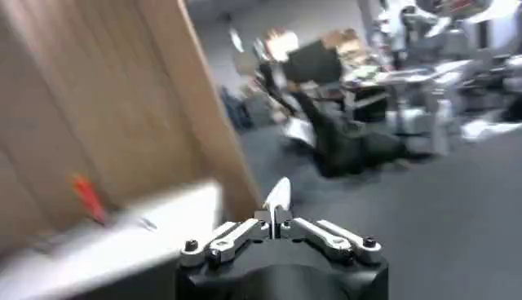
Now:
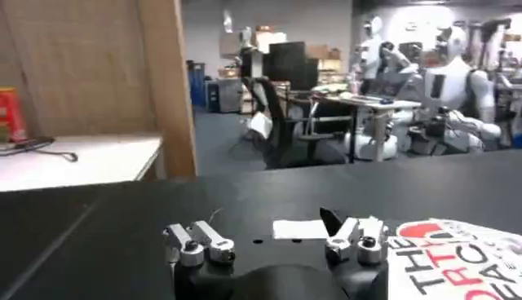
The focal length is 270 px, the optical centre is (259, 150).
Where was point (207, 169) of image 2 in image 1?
[260, 189]
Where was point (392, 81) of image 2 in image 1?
[428, 47]
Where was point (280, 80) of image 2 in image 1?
[305, 80]
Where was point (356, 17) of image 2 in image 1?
out of view
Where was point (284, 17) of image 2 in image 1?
[288, 17]
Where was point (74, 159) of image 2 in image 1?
[152, 226]
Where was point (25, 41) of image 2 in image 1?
[81, 128]
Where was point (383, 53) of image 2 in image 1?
[406, 19]
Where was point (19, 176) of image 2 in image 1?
[112, 256]
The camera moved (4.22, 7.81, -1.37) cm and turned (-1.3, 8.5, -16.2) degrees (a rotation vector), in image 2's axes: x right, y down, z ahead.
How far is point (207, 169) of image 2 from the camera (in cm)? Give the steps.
In image 1: (260, 189)
Lens distortion: small
Without the rotation = (260, 189) rotated by (1.3, -8.5, 16.2) degrees = (210, 176)
Shift in y = 176 - 169 = 7 px, too small to triangulate
Depth ≈ 314.4 cm
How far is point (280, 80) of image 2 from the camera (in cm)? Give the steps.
In image 1: (305, 80)
Lens distortion: small
Without the rotation = (305, 80) rotated by (1.3, -8.5, 16.2) degrees = (283, 85)
Shift in y = 85 - 80 = 5 px, too small to triangulate
Depth ≈ 258.7 cm
